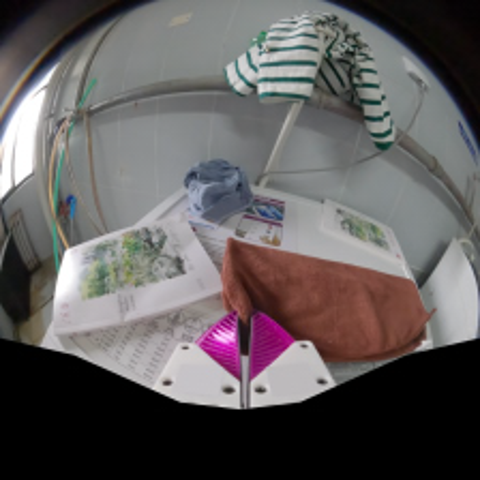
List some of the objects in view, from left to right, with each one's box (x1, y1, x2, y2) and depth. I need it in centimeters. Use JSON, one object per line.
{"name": "blue cap", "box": [184, 159, 253, 223], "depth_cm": 35.3}
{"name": "metal pipe", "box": [259, 101, 304, 189], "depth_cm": 28.5}

